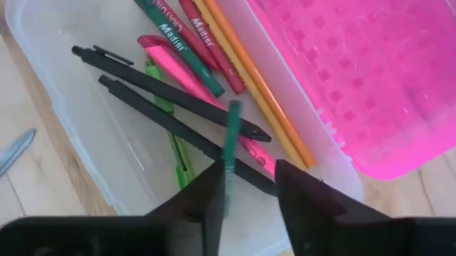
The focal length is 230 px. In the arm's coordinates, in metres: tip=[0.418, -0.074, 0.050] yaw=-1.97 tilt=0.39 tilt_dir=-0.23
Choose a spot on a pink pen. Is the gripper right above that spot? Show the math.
Pink pen: at (152, 43)
Spot straight below the gripper: (249, 158)
Offset right in the image ~ -0.066 m
Offset up in the image ~ 0.080 m
Image right, in the arm's axes = (cos(yaw), sin(yaw)) = (cos(-1.97), sin(-1.97)) = (-0.389, -0.921)
Image up, in the arm's axes = (-sin(yaw), cos(yaw)) = (0.921, -0.389)
Move = offset right * image right + offset up * image up = -0.066 * (-0.389, -0.921) + 0.080 * (0.921, -0.389) = (0.099, 0.030) m
New position = tip + move = (0.418, -0.074) + (0.099, 0.030) = (0.517, -0.044) m
Distance to move = sqrt(0.099**2 + 0.030**2) = 0.103 m
Lined up (within 0.02 m)? 0.103 >= 0.02, so no
